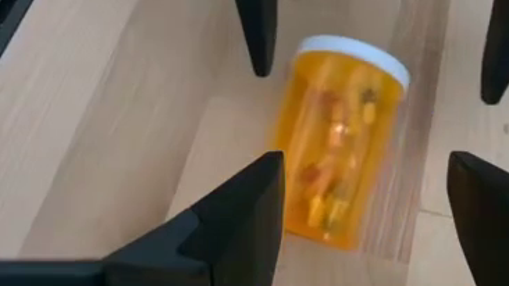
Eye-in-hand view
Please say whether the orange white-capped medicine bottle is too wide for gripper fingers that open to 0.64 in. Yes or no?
Yes.
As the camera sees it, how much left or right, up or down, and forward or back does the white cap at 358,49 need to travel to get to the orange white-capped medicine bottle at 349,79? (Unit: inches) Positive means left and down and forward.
[0.1, 0.4, -0.1]
